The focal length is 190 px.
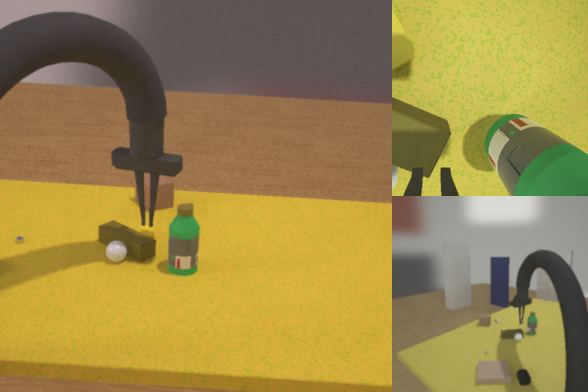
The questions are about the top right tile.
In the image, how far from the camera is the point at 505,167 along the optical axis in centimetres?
13.0

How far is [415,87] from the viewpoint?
0.157 meters

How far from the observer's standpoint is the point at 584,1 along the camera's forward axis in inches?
7.70

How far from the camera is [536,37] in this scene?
18.3cm

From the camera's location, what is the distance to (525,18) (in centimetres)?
17.6

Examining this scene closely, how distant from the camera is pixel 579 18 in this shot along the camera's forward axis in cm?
19.5

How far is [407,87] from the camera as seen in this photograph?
154mm

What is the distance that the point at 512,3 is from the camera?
0.560 ft

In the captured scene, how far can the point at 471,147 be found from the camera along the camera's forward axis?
18.1cm
